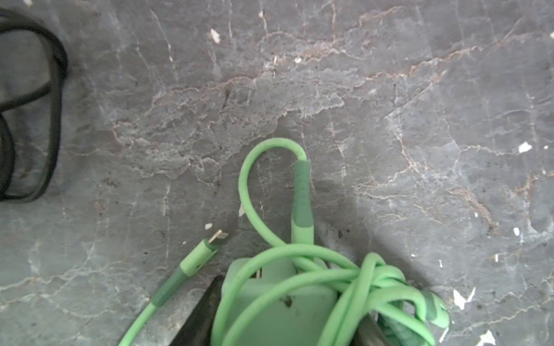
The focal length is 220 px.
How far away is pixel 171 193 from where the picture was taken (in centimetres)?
9.6

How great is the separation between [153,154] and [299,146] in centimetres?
6.1

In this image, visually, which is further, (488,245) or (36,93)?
(488,245)

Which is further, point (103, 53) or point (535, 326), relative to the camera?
point (535, 326)

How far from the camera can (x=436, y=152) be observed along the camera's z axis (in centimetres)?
10.3

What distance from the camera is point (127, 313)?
98mm

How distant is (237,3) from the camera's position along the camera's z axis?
0.092 m

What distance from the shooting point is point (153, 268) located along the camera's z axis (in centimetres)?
9.7

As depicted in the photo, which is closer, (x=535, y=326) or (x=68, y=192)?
(x=68, y=192)

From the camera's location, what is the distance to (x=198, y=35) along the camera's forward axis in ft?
0.303

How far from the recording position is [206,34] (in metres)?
0.092

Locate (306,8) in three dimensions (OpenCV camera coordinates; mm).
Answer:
(13, -67, 95)

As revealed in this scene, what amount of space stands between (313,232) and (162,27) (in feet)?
0.329

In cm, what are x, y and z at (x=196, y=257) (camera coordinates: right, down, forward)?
(-3.4, 3.4, 9.8)

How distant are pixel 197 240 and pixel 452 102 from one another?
0.426ft

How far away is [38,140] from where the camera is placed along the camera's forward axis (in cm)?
9.0

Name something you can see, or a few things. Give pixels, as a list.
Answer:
- green plug (273, 327)
- black cable (12, 112)
